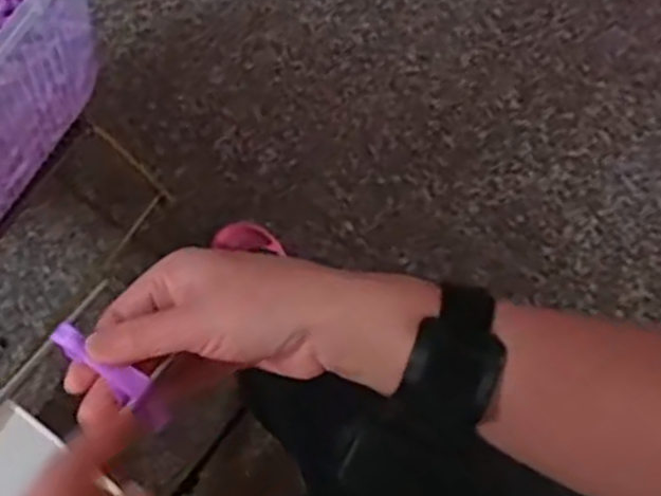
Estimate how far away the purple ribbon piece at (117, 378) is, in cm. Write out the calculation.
Edge pixels: (59, 324), (169, 419)
True span ≈ 6.6 cm
Apparent span = √((169 - 59)² + (419 - 324)²) = 145 px
Focal length ≈ 840 px
Depth = focal length × true span / apparent span = 840 × 6.6 / 145 = 38.2 cm
